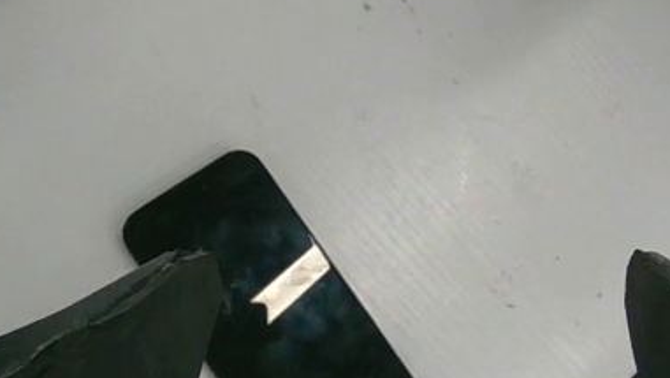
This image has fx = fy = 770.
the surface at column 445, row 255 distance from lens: 14.8 inches.
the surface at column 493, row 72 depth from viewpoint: 15.7 inches.
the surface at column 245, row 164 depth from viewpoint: 14.5 inches.
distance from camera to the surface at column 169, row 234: 14.1 inches.
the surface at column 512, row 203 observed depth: 15.2 inches.
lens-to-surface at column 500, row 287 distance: 14.8 inches.
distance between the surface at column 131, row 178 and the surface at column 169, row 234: 1.3 inches.
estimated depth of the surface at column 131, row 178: 14.5 inches.
